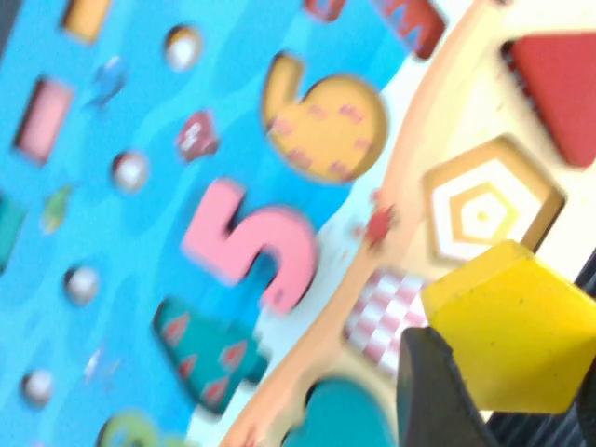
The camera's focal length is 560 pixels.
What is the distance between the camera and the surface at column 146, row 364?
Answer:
17.7 centimetres
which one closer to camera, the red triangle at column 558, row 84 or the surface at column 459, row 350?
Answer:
The surface at column 459, row 350
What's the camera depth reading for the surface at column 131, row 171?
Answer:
17.3 centimetres
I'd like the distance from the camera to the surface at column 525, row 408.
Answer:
11.6 centimetres
